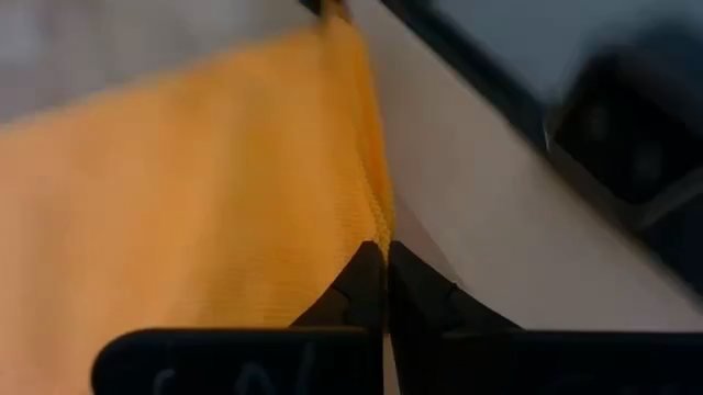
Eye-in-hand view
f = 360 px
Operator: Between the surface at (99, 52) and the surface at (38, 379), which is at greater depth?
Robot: The surface at (99, 52)
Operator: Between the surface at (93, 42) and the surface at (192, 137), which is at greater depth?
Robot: The surface at (93, 42)
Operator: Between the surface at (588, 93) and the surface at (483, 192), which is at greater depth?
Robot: The surface at (483, 192)
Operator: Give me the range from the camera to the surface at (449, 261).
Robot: Roughly 0.118 m
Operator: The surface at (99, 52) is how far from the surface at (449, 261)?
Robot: Roughly 0.238 m
